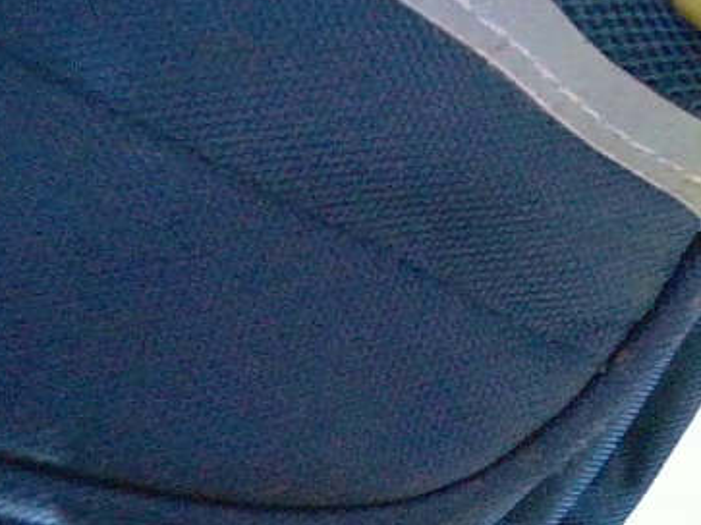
0.03 m — is the surface at [400, 236] closer than that to the camera? Answer yes or no. No
The surface at [510, 180]: less than 0.045 m from camera? Answer yes or no. No
Need depth of the surface at [477, 284] from the camera. [metres] A rough figure will do. Use a full sentence. The distance from the camera to the surface at [477, 284] is 0.08 m.
